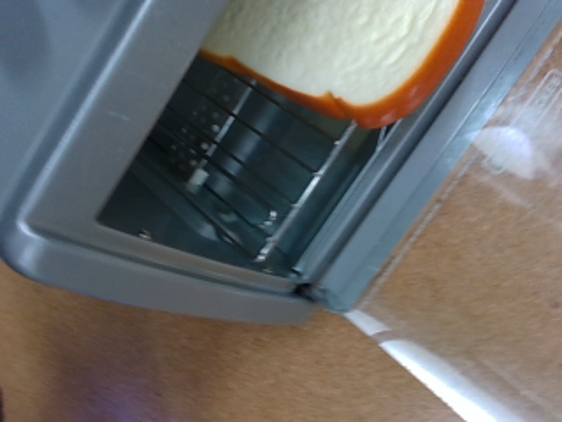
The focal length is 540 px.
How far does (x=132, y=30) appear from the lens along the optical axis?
0.173 metres

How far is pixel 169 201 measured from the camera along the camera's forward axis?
28.0cm

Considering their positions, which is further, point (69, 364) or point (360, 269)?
point (69, 364)

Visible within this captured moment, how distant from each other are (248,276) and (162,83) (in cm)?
11.0

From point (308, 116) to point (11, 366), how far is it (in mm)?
437

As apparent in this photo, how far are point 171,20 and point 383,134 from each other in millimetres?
148

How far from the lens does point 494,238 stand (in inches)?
13.37

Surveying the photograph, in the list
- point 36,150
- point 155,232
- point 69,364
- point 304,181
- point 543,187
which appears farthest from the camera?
point 69,364

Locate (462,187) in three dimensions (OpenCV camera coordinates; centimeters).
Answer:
(11.4, -1.5, 35.5)

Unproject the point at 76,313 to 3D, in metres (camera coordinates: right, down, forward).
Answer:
(-0.200, 0.097, 0.505)

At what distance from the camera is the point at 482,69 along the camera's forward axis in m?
0.290

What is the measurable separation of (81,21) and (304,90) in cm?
9.8

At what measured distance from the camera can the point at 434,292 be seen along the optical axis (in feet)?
1.152

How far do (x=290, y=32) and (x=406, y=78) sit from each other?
0.063 meters

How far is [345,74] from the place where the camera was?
23.4cm

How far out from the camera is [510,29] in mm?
287

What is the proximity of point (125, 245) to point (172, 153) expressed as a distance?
155 millimetres

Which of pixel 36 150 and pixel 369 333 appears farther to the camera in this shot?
pixel 369 333

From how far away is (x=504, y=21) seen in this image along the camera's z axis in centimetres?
28.8

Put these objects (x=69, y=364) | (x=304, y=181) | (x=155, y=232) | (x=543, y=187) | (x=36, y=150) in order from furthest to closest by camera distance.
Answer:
(x=69, y=364) → (x=543, y=187) → (x=304, y=181) → (x=155, y=232) → (x=36, y=150)

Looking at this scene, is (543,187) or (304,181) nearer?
(304,181)

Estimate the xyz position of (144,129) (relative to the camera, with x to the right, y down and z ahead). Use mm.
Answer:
(-51, -28, 188)

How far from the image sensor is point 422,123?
29.3 centimetres
